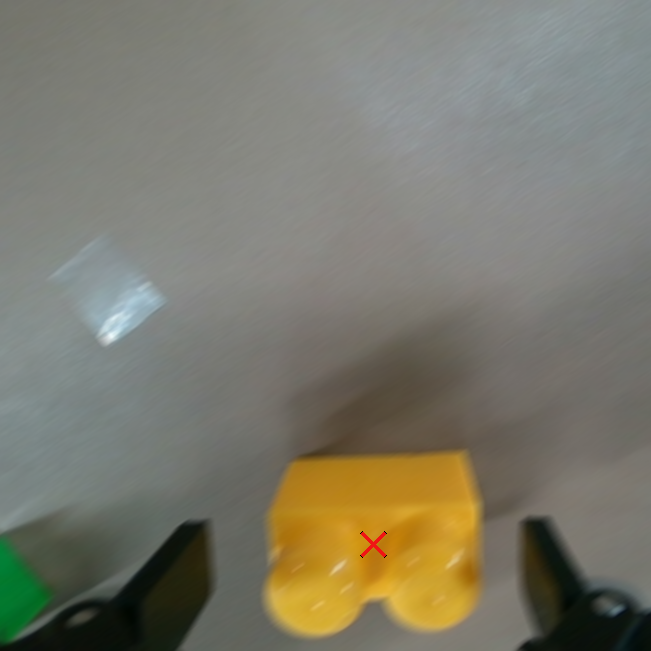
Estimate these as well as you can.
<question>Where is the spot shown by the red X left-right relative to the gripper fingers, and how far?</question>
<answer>right by 2 mm</answer>
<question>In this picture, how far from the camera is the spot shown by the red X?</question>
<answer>155 mm</answer>
